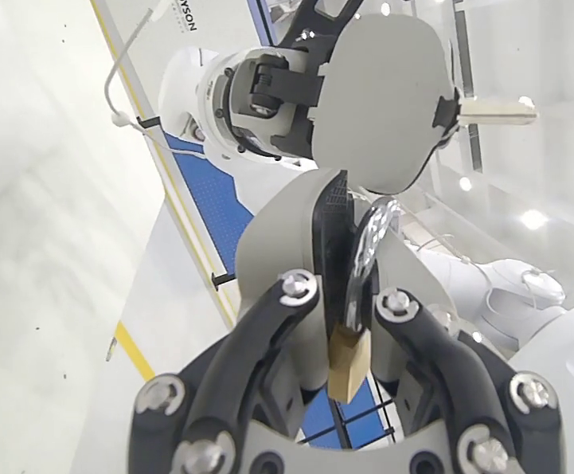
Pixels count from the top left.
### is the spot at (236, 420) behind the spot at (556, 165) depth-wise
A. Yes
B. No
B. No

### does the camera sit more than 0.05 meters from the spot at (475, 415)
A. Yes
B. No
A. Yes

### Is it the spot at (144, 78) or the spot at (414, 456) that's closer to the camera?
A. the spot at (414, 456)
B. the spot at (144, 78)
A. the spot at (414, 456)

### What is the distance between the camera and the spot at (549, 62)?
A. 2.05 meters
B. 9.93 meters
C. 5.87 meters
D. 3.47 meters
D. 3.47 meters

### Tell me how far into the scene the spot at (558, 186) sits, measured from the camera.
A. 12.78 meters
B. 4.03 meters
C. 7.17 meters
B. 4.03 meters

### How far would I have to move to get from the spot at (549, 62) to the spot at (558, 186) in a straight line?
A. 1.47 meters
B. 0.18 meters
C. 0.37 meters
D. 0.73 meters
A. 1.47 meters

